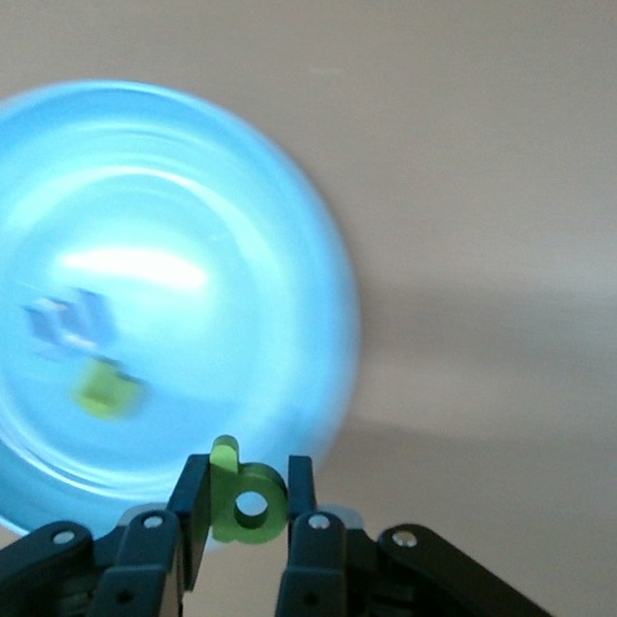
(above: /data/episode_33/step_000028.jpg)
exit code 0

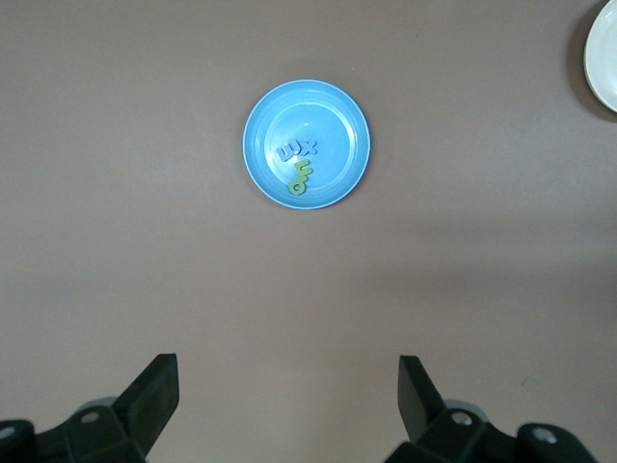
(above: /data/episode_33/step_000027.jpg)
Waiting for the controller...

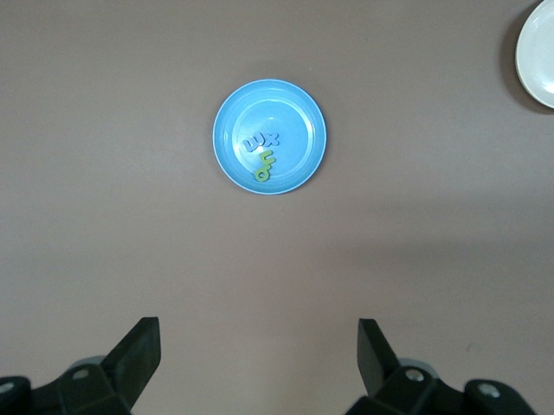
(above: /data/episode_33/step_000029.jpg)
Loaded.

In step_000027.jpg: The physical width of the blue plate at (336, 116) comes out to 8 inches.
